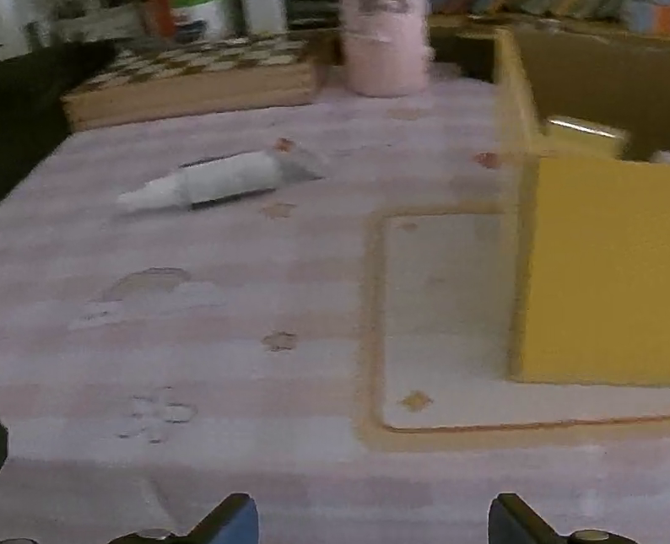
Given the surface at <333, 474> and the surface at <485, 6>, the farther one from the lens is the surface at <485, 6>.
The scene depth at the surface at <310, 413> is 29 cm.
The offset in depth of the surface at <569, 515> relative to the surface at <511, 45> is -11 cm.
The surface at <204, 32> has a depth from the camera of 81 cm.
